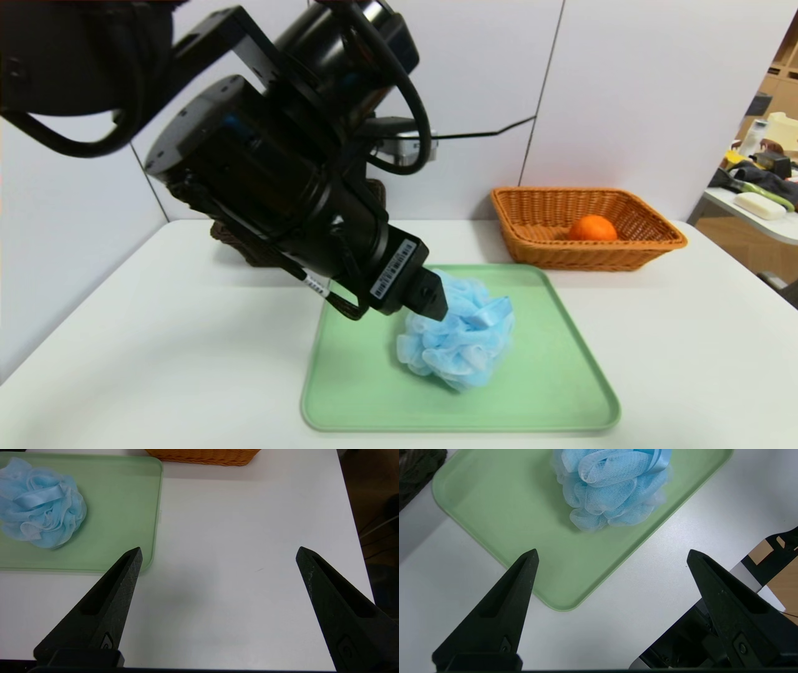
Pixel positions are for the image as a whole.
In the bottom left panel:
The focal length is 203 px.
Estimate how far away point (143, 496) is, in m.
0.419
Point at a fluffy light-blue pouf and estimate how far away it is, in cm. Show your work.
Pixel: (37, 507)
Edge pixels: (21, 541), (53, 469)
Size in pixels = √((53 − 21)² + (541 − 469)²) = 79 px
True size ≈ 12.4 cm
Depth = focal length × true size ÷ size in pixels = 203 × 12.4 ÷ 79 = 31.9 cm
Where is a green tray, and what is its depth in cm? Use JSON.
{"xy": [124, 511], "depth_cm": 40.7}
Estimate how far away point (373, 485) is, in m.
1.389
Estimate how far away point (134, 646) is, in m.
0.328
